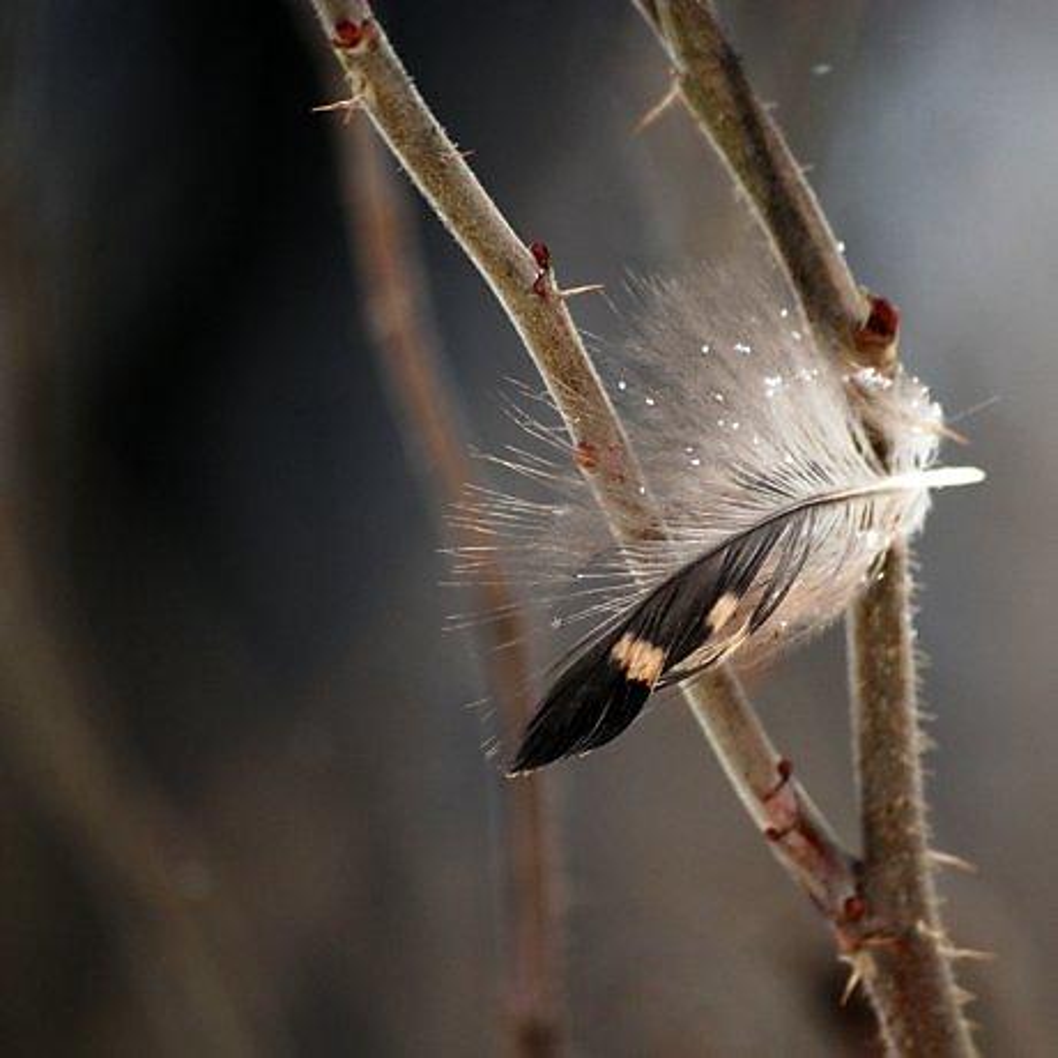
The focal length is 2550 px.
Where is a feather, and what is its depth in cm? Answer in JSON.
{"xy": [721, 502], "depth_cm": 19.5}
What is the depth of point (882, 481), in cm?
20.1
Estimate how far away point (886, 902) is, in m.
0.208
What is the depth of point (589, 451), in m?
0.188
